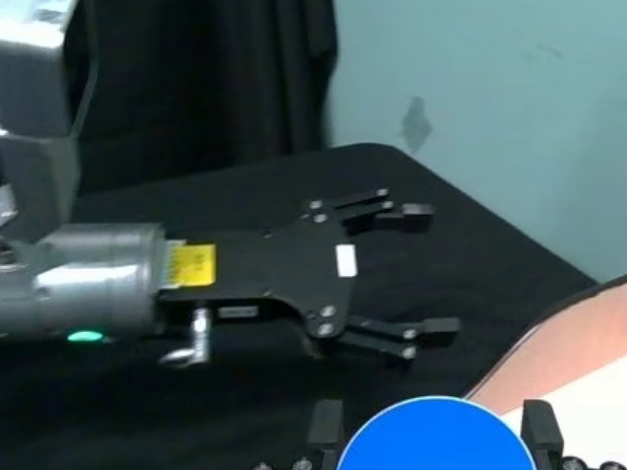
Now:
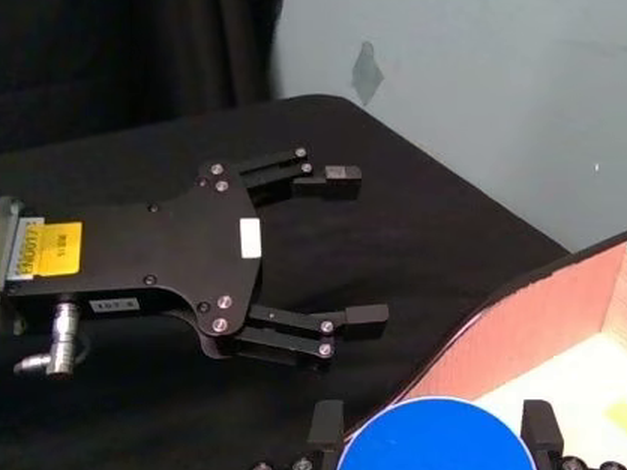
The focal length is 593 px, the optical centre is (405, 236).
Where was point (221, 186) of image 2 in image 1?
[320, 218]
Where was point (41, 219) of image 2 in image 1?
[182, 241]
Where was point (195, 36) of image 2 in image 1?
[260, 90]
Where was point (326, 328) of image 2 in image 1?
[408, 334]
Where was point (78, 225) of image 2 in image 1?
[212, 247]
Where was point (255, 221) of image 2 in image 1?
[350, 246]
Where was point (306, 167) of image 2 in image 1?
[387, 204]
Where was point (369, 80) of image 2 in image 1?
[418, 130]
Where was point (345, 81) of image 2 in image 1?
[395, 131]
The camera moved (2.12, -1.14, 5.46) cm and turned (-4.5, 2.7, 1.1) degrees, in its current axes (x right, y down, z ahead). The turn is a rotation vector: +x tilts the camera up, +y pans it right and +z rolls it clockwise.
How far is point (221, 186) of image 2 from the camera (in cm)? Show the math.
In image 1: (320, 218)
Lens distortion: small
With the camera's turn undone = (320, 218) rotated by (4.5, -2.7, -1.1) degrees = (290, 173)
Disparity in x = 290 − 221 = 69 px
Pixels from centre = 290 − 405 = -115 px
Depth = (focal length × move right − pixels from centre × move ahead) / disparity = (593 × 2.12 − (-115) × 5.46) / 69 = (1257.16 − (-627.9)) / 69 = 1885.06 / 69 = 27.3 cm
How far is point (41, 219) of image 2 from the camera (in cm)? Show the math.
In image 1: (182, 241)
Lens distortion: small
With the camera's turn undone = (182, 241) rotated by (4.5, -2.7, -1.1) degrees = (149, 199)
Disparity in x = 149 − 41 = 108 px
Pixels from centre = 149 − 405 = -256 px
Depth = (focal length × move right − pixels from centre × move ahead) / disparity = (593 × 2.12 − (-256) × 5.46) / 108 = (1257.16 − (-1397.76)) / 108 = 2654.92 / 108 = 24.6 cm
